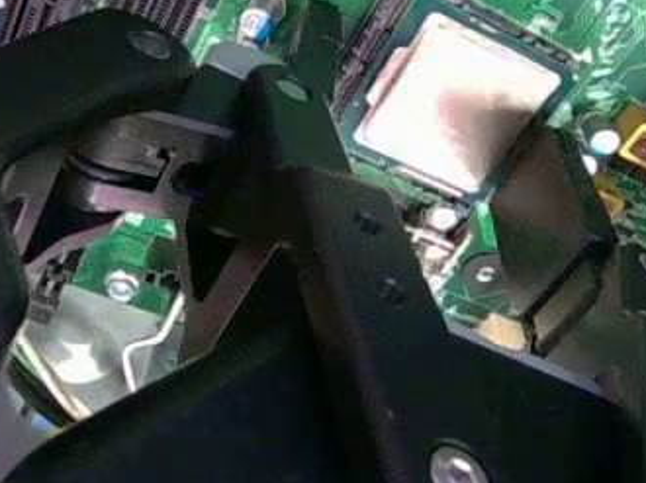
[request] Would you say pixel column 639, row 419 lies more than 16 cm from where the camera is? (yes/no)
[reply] no
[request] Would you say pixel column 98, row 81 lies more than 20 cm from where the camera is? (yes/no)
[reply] no
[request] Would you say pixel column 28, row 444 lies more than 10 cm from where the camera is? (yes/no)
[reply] no
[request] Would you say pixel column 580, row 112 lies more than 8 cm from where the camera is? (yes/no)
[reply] yes
